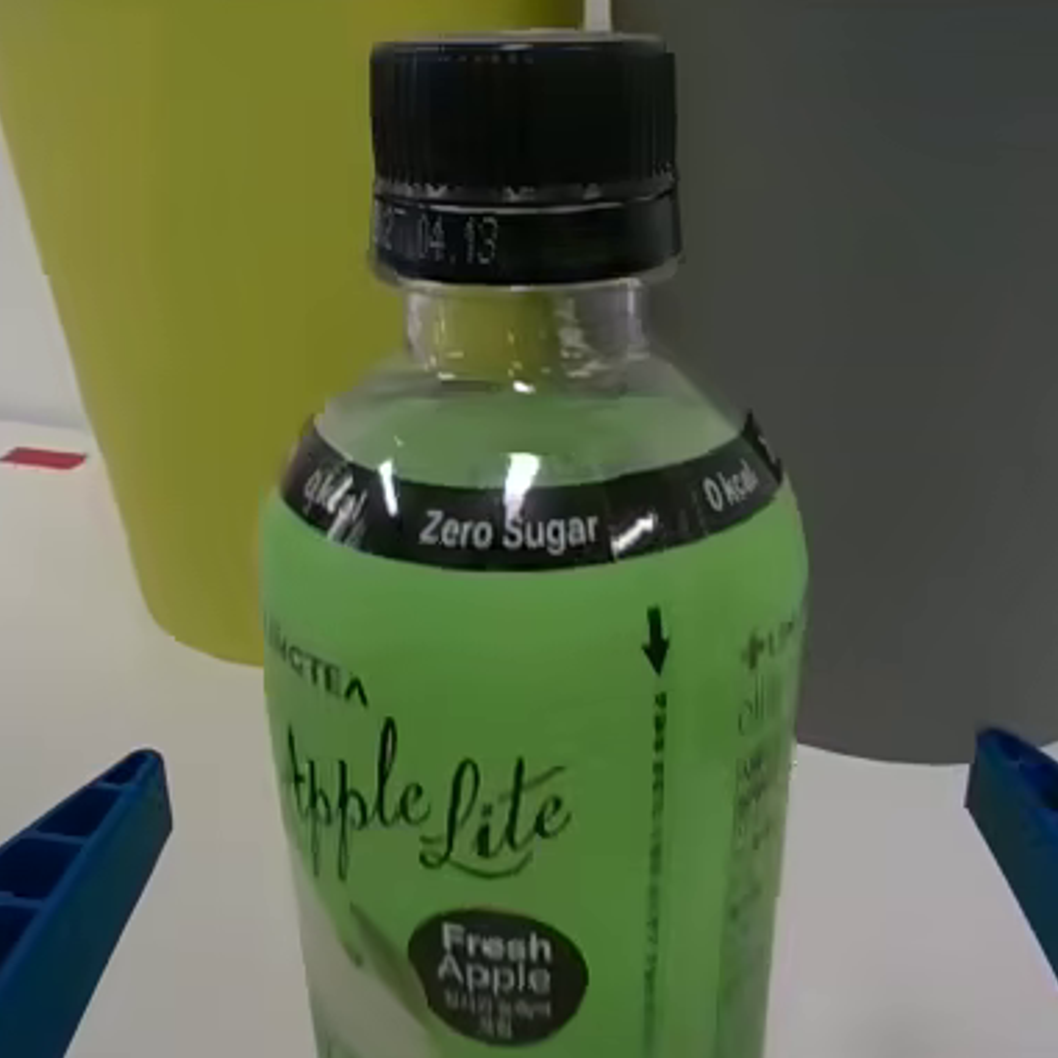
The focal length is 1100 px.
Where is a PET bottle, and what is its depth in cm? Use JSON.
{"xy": [534, 787], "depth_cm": 10.3}
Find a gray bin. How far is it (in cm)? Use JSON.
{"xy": [978, 340], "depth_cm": 26.1}
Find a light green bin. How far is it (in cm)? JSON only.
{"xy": [240, 301], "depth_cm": 31.0}
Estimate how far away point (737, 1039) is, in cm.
13.5
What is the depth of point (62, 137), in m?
0.30
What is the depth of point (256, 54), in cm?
27.6
